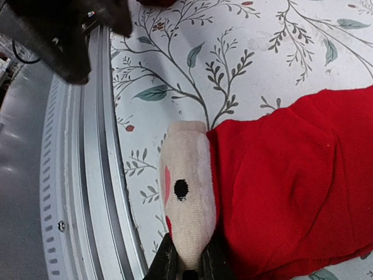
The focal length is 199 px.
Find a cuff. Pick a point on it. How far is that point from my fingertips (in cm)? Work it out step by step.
Where the fingertips would meet: pixel (190, 240), depth: about 9.3 cm
Cuff: pixel (186, 187), depth: about 8.1 cm
Forward = object depth - fingertip depth = 8.1 - 9.3 = -1.2 cm
Right of the fingertips: about -0.2 cm
Down from the fingertips: about -3.2 cm
Distance = sqrt(forward^2 + right^2 + down^2) = sqrt((-1.2)^2 + (-0.2)^2 + (-3.2)^2) = 3.4 cm
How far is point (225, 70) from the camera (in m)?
0.132
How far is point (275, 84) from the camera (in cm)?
11.3
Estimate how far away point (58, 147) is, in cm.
18.5
